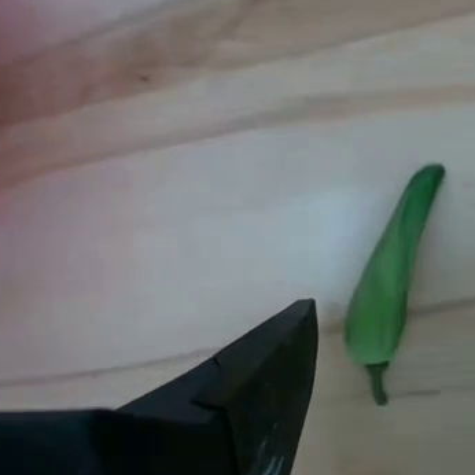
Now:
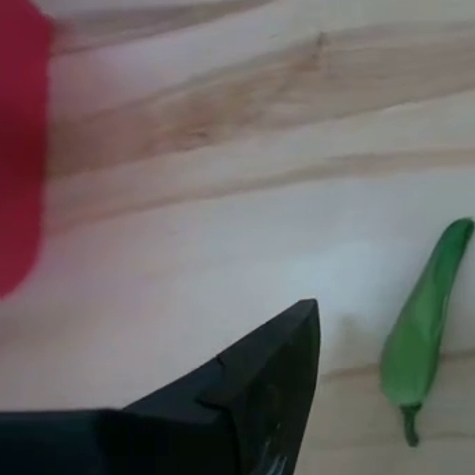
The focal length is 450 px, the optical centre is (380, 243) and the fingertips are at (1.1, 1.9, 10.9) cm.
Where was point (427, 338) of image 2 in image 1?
[393, 293]
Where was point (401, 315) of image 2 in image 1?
[366, 272]
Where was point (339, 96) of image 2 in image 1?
[294, 31]
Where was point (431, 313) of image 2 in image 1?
[397, 268]
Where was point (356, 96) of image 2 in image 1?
[312, 31]
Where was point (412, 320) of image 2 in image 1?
[377, 277]
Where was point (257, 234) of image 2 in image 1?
[211, 188]
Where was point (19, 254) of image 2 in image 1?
out of view
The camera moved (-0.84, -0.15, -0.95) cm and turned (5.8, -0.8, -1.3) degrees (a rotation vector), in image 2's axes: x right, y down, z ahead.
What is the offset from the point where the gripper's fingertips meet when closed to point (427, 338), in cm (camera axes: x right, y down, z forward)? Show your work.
Match in image 1: (393, 293)
Lens distortion: small
Corrected for the turn = (393, 293) rotated by (-5.8, 0.8, 1.3) degrees = (398, 340)
Shift in x = 398 - 427 = -29 px
Pixels from centre = 398 - 380 = 18 px
Depth = (focal length * move right - pixels from centre * move ahead) / shift = (450 * (-0.84) - 18 * (-0.95)) / (-29) = (-378 - (-17.1)) / (-29) = -360.9 / (-29) = 12.4 cm
Right of the camera = (x - centre x) * depth / focal length = (427 - 380) * 12.4 / 450 = 1.3 cm
Down from the camera = (y - centre y) * depth / focal length = (338 - 243) * 12.4 / 450 = 2.6 cm
Offset = (right, down, depth) - fingertips = (1.3, 2.6, 12.4) - (1.1, 1.9, 10.9) = (0.2, 0.7, 1.5) cm
Between the fingers? maybe
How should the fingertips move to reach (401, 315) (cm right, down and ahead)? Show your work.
Match in image 1: (366, 272)
Lens distortion: small
Corrected for the turn = (366, 272) rotated by (-5.8, 0.8, 1.3) degrees = (371, 318)
Shift in x = 371 - 401 = -30 px
Pixels from centre = 371 - 380 = -9 px
Depth = (focal length * move right - pixels from centre * move ahead) / shift = (450 * (-0.84) - (-9) * (-0.95)) / (-30) = (-378 - 8.55) / (-30) = -386.55 / (-30) = 12.9 cm
Right of the camera = (x - centre x) * depth / focal length = (401 - 380) * 12.9 / 450 = 0.6 cm
Down from the camera = (y - centre y) * depth / focal length = (315 - 243) * 12.9 / 450 = 2.1 cm
Offset = (right, down, depth) - fingertips = (0.6, 2.1, 12.9) - (1.1, 1.9, 10.9) = (-0.5, 0.2, 2.0) cm
Between the fingers? no
